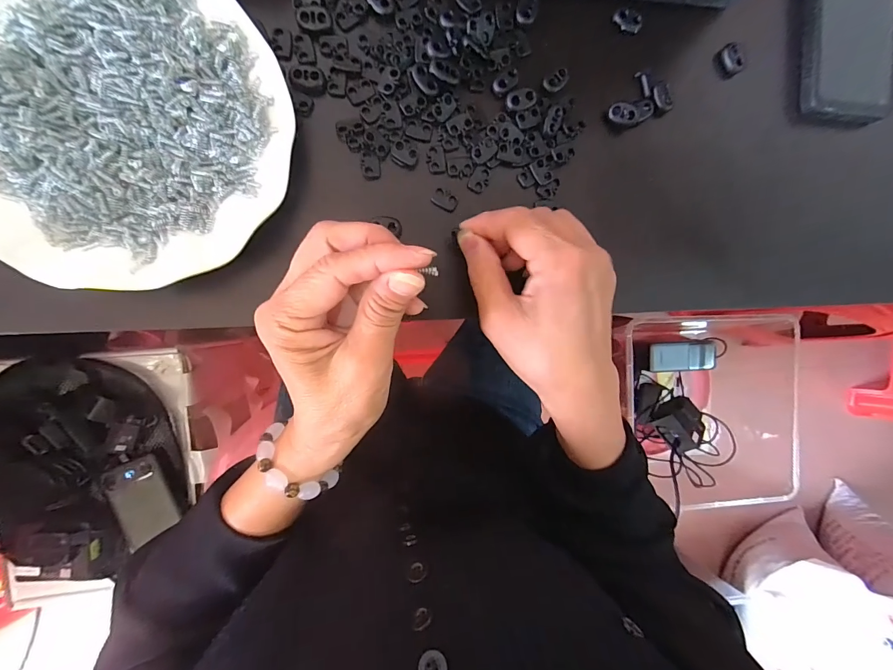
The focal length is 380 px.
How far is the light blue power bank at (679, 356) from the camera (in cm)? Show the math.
Edges: (649, 358), (717, 354)
True size ≈ 12.6 cm
Size in pixels = √((717 − 649)² + (358 − 354)²) = 68 px
Depth = focal length × true size / size in pixels = 380 × 12.6 / 68 = 70.4 cm
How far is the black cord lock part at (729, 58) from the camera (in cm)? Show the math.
Edges: (723, 46), (737, 74)
True size ≈ 2.4 cm
Size in pixels = √((737 − 723)² + (74 − 46)²) = 31 px
Depth = focal length × true size / size in pixels = 380 × 2.4 / 31 = 29.4 cm
